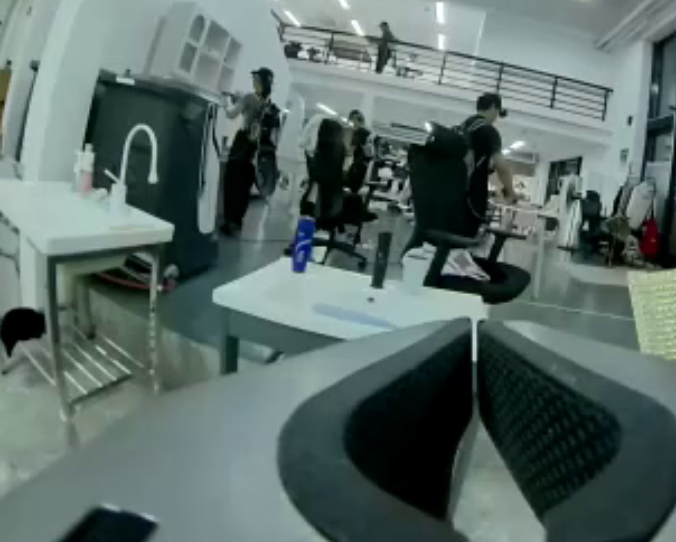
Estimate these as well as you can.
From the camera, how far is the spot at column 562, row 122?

491.5 cm

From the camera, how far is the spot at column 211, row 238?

225.6 cm

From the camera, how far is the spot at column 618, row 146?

438.9 cm

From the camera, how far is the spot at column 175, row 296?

191.4 cm

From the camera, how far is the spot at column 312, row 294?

105.4 cm

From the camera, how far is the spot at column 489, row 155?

209.8 cm

